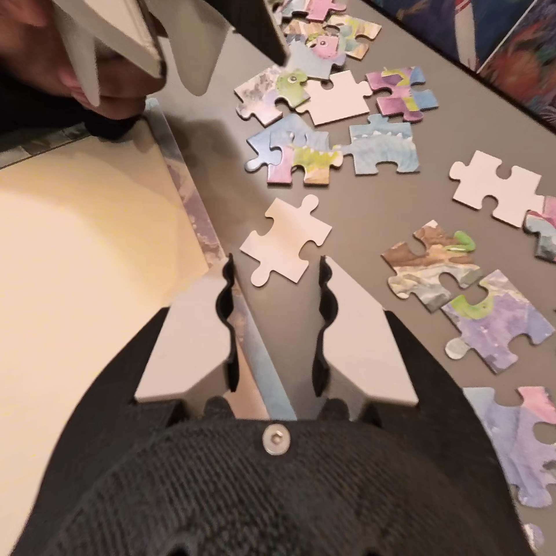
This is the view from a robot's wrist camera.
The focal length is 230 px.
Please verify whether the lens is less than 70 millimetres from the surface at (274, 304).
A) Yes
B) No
B)
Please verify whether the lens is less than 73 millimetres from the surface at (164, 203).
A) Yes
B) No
B)
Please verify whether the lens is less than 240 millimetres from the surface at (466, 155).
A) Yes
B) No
A)
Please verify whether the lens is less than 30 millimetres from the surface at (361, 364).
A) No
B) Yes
A)
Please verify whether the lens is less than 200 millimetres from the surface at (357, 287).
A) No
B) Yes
B)
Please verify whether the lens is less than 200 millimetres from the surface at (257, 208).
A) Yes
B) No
A)
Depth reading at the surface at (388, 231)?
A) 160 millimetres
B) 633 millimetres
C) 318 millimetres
A)
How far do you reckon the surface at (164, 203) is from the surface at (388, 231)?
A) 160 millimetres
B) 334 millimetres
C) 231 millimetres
A)
